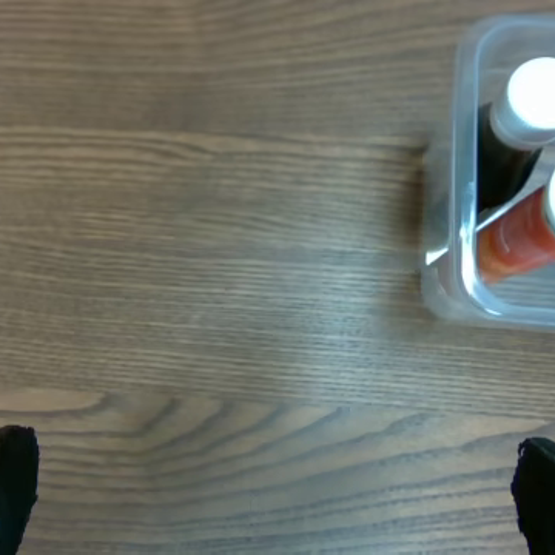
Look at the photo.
Tell me whether the white cap near column 538, row 107 is left or right of the end effector.
Right
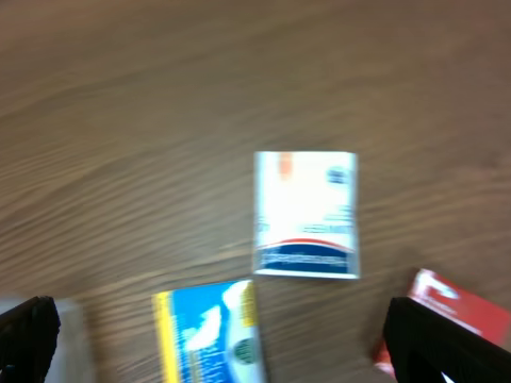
Tell me whether the red box near column 435, row 293 is left or right of the end effector.
Right
